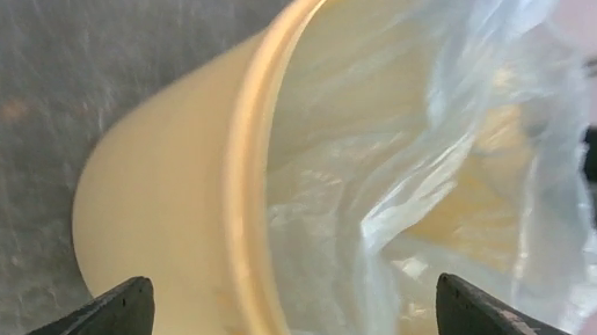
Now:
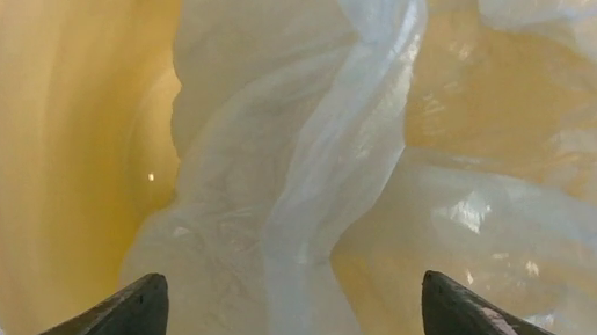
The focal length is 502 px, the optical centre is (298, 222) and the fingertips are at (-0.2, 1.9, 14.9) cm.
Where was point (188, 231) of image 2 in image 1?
[287, 222]
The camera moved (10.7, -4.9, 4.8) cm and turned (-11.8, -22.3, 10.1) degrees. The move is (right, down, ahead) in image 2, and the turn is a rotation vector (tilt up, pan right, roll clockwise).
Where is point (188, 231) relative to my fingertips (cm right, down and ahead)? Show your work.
Match in image 1: (287, 222)
Lens distortion: small
Without the rotation = (287, 222) rotated by (11.8, 22.3, -10.1) degrees = (483, 96)
Shift in x = 483 - 188 = 295 px
Pixels from centre = 483 - 298 = 185 px
Depth = (focal length · move right - pixels from centre · move ahead) / shift = (502 · 10.7 - 185 · 4.8) / 295 = (5371.4 - 888) / 295 = 4483.4 / 295 = 15.2 cm
Right of the camera = (x - centre x) · depth / focal length = (188 - 298) · 15.2 / 502 = -3.3 cm
Down from the camera = (y - centre y) · depth / focal length = (231 - 222) · 15.2 / 502 = 0.3 cm
From the fingertips = (right, down, depth) - fingertips = (-3.3, 0.3, 15.2) - (-0.2, 1.9, 14.9) = (-3.1, -1.6, 0.3) cm
Is that point where the fingertips would close? maybe
